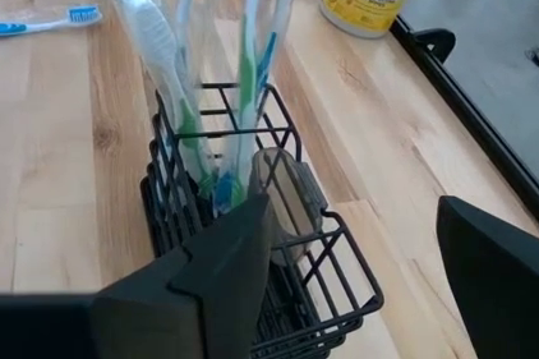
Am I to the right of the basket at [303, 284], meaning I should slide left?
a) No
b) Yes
b) Yes
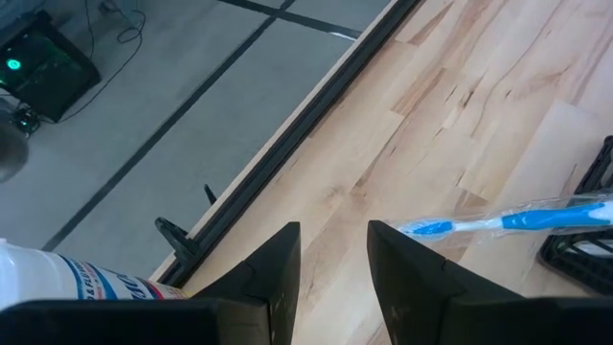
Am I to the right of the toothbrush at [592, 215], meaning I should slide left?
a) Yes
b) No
b) No
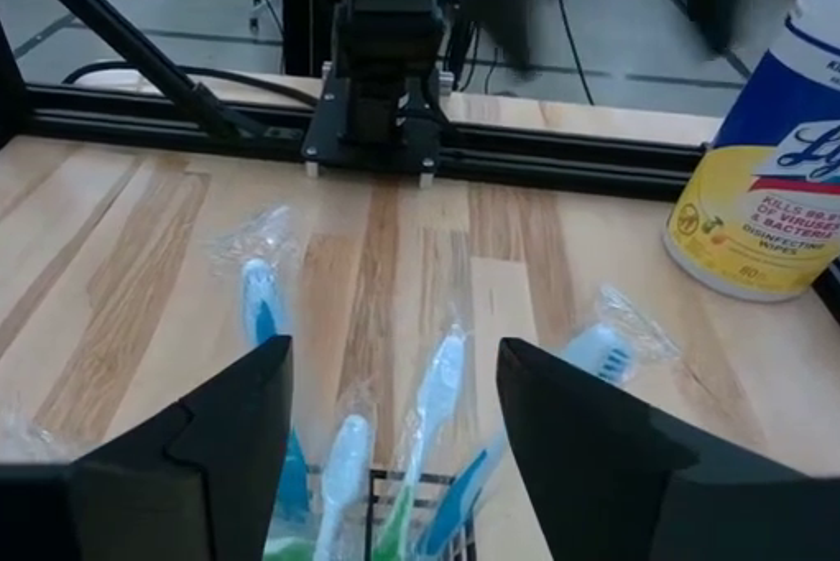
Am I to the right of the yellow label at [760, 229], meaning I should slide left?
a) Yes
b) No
b) No
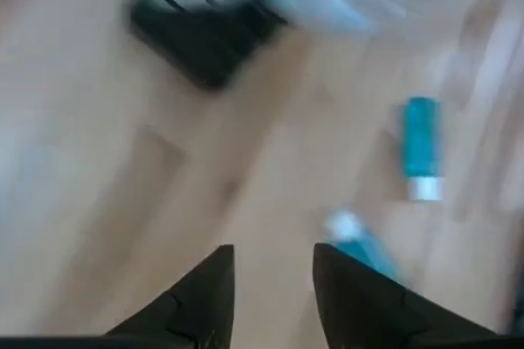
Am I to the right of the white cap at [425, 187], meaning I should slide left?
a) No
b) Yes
a) No
